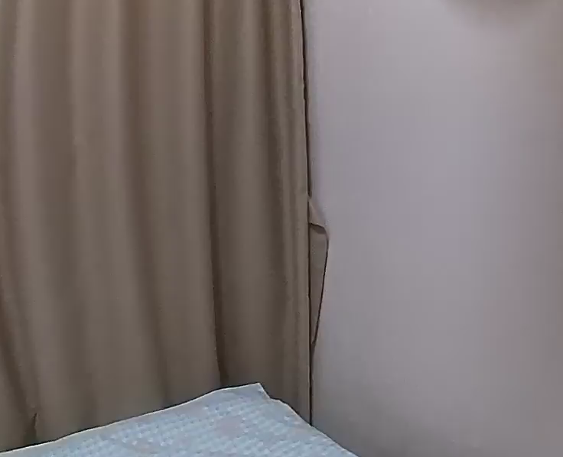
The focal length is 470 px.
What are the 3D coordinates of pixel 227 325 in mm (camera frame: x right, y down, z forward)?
(-141, 253, 1208)

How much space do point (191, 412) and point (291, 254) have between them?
448mm

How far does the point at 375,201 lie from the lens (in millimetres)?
957

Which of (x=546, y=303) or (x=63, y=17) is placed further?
(x=63, y=17)

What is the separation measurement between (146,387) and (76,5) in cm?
90.8

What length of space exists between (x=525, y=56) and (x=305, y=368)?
3.038ft

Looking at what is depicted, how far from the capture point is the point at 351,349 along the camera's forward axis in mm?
1068

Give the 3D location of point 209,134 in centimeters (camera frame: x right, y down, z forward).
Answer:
(-16.0, -22.1, 106.4)

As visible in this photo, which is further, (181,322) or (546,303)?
(181,322)

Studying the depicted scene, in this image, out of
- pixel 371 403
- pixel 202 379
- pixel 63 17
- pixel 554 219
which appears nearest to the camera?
pixel 554 219

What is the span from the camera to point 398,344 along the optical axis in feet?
3.067

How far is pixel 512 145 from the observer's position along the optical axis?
2.233ft

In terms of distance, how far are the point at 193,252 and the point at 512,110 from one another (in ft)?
2.452

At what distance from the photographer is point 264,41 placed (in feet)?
3.378

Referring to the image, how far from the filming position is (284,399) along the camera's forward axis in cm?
125.3

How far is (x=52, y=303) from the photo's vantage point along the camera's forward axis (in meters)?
0.952

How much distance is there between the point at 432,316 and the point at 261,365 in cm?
56.5

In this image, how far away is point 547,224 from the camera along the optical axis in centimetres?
64.0

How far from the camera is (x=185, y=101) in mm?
986

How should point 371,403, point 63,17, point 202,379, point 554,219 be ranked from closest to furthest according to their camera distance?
1. point 554,219
2. point 63,17
3. point 371,403
4. point 202,379

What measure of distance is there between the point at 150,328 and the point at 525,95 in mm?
926

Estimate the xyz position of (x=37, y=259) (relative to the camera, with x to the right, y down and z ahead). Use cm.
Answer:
(-51.6, 4.2, 90.9)

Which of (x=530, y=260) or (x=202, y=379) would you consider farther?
(x=202, y=379)
